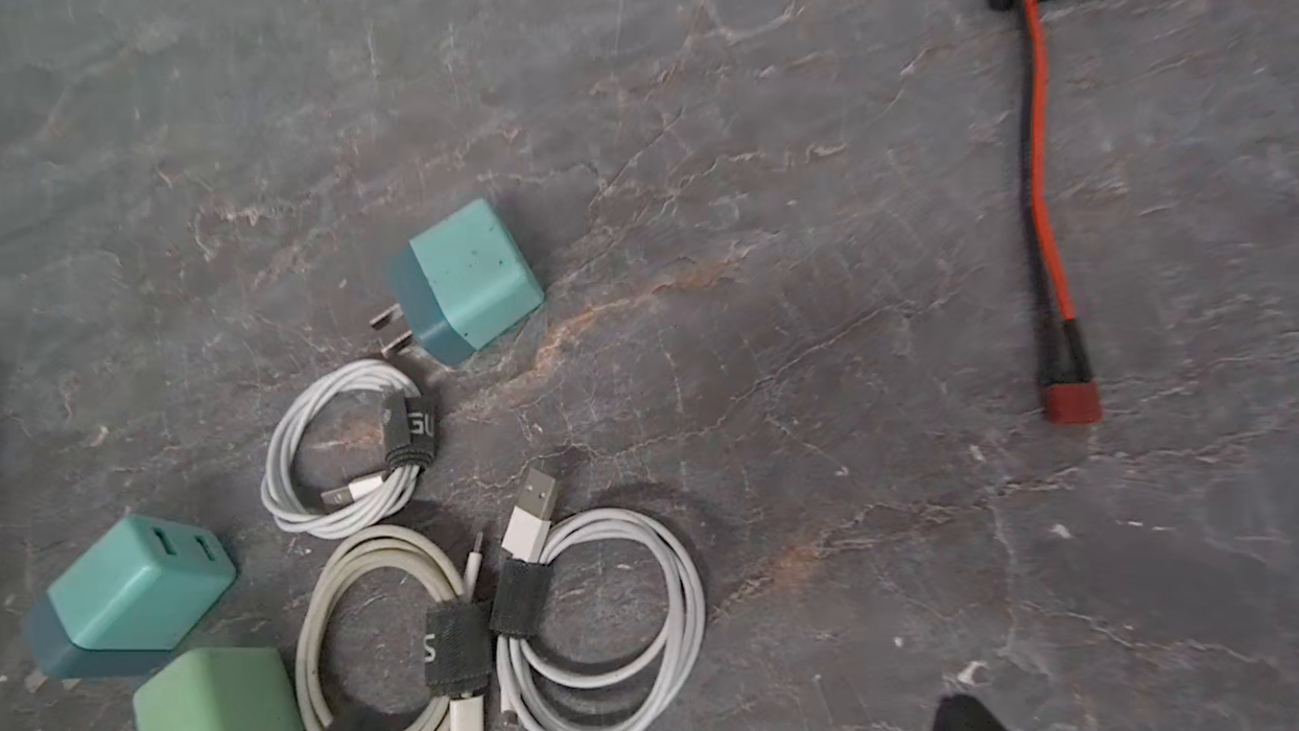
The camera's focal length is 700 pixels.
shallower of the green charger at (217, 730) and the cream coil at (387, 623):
green charger
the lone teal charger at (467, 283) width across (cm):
4.7
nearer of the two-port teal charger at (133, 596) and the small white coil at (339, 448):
two-port teal charger
